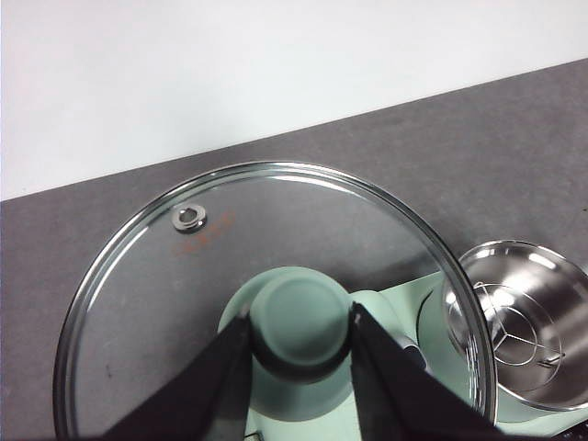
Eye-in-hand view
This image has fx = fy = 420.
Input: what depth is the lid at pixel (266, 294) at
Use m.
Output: approximately 0.115 m
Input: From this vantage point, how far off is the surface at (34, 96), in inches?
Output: approximately 18.5 in
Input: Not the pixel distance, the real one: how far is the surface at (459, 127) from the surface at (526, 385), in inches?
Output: approximately 16.7 in
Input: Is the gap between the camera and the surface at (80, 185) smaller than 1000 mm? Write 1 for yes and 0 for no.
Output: 1
